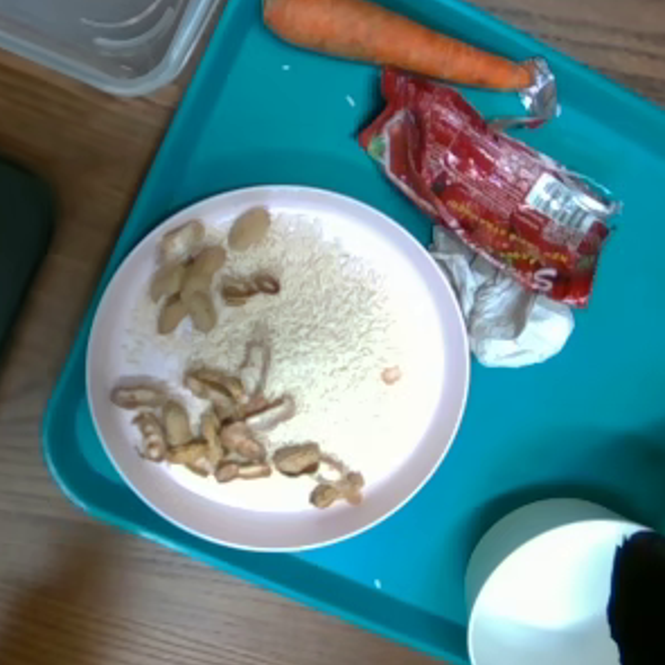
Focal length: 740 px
1. Check whether the width of the red wrapper at (492, 188) is under 3 cm. Return a boolean.
False
2. What is the real-world size of the red wrapper at (492, 188) at its longest? Round it. Use a full sentence.
The real-world length of the red wrapper at (492, 188) comes to approximately 12 cm.
3. Work out whether the small white bowl at (542, 562) or the red wrapper at (492, 188) is the more distant one. Use a full sentence.
Out of the small white bowl at (542, 562) and the red wrapper at (492, 188), the one further from the camera is the small white bowl.
